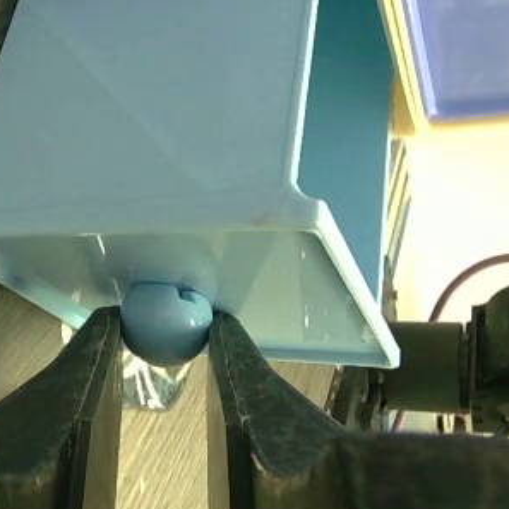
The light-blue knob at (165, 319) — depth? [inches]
5.1 inches
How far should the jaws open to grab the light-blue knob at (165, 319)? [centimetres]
1.7 centimetres
